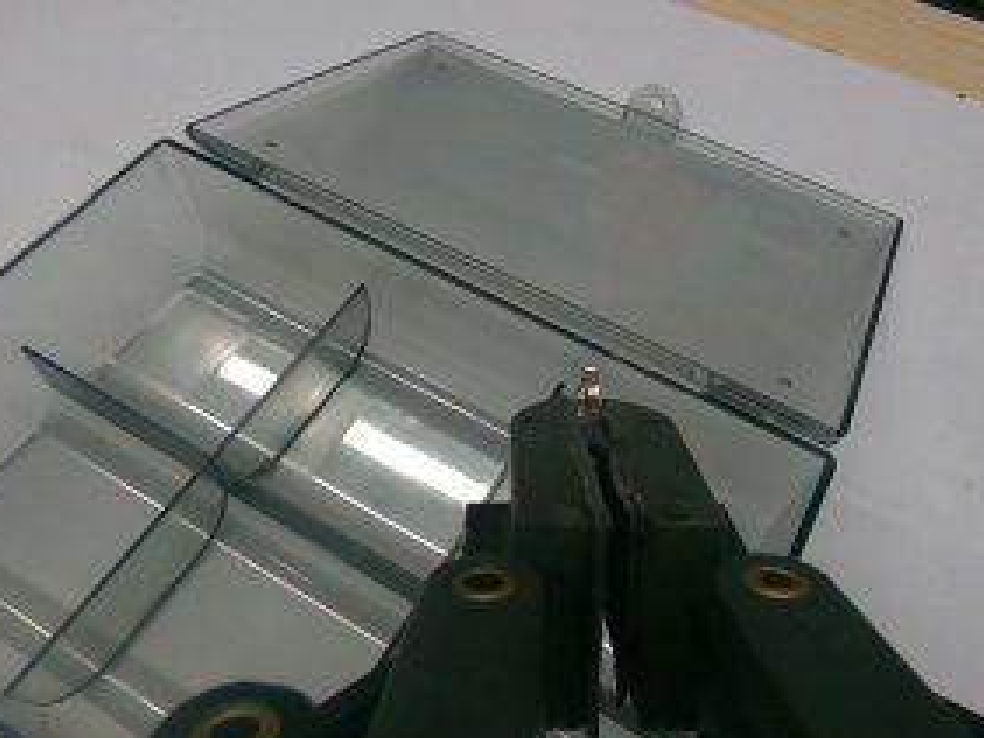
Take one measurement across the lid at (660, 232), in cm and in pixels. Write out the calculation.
Actual size ≈ 19.8 cm
Edge pixels: (330, 72), (869, 333)
Size in pixels = √((869 − 330)² + (333 − 72)²) = 599 px
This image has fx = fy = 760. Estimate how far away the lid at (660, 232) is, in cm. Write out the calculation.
Distance = focal length × actual size ÷ size in pixels = 760 × 19.8 ÷ 599 = 25.1 cm
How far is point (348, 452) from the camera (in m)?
0.200
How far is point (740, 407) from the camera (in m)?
0.164
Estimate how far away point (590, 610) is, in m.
0.080
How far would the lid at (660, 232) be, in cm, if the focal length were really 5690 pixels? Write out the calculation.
Distance = focal length × actual size ÷ size in pixels = 5690 × 19.8 ÷ 599 = 188.1 cm
